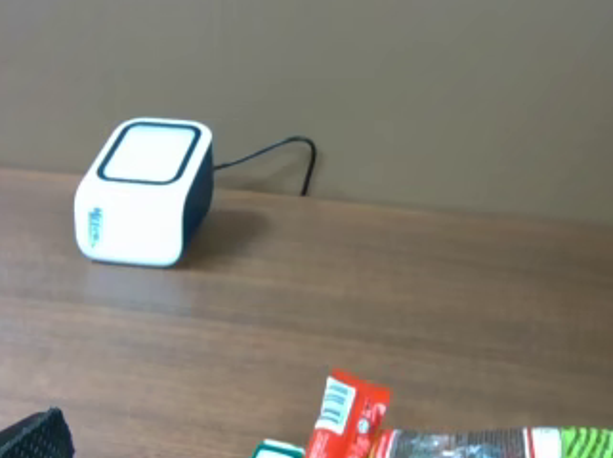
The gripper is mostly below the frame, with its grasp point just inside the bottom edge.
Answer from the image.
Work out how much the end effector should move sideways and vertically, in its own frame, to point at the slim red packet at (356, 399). left by 0.7 cm and down by 12.3 cm
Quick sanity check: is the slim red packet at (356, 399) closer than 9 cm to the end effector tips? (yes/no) no
